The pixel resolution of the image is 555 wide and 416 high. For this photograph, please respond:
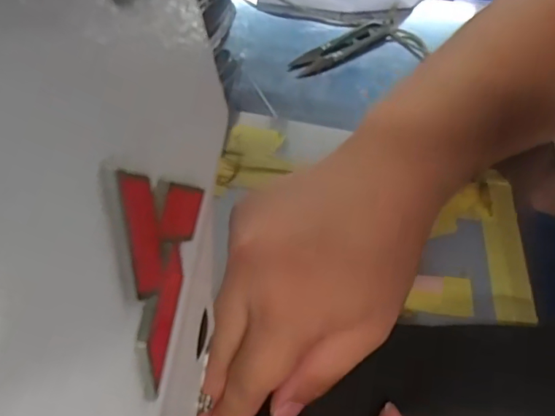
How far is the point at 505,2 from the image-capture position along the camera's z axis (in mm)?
318

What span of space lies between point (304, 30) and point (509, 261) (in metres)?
0.262

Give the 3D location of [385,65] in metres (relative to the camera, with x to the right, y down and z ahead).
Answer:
(0.091, -0.120, 0.409)

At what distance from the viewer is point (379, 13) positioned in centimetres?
44.7

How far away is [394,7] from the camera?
448mm

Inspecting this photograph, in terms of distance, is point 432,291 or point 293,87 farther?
point 293,87

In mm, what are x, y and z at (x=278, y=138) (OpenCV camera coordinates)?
(2, -51, 365)

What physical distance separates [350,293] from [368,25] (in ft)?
0.998

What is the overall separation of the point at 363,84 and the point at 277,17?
0.113 m

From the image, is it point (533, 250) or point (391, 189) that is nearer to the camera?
point (391, 189)

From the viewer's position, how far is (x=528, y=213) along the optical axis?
0.410 metres

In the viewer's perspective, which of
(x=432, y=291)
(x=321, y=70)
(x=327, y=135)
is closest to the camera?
(x=432, y=291)

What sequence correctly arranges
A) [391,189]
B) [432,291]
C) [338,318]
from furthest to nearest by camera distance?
[432,291]
[391,189]
[338,318]

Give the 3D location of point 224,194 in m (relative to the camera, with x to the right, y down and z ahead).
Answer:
(-0.034, -0.009, 0.338)

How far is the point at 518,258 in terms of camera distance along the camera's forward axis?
313mm

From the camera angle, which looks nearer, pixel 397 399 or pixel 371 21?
pixel 397 399

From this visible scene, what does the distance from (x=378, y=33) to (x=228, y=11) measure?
131mm

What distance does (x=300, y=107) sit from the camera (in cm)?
38.1

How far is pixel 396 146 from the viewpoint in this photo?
24.4 centimetres

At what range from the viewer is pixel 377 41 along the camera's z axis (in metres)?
0.424

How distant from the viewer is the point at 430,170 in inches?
9.69

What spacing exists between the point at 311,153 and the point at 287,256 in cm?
15.8

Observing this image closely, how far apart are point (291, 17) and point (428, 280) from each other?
27.3cm
